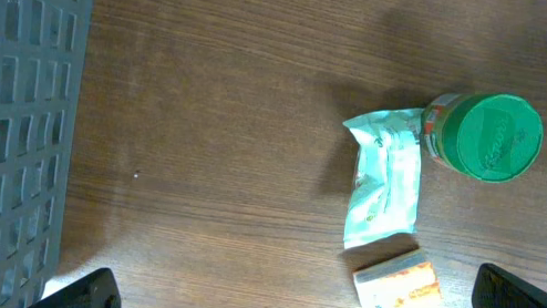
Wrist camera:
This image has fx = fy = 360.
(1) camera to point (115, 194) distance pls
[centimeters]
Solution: 35.6 cm.
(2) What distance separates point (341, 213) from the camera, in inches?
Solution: 13.9 in.
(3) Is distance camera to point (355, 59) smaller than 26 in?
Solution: Yep.
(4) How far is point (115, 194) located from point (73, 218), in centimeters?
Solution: 4.9 cm.
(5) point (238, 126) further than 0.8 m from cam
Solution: Nope.
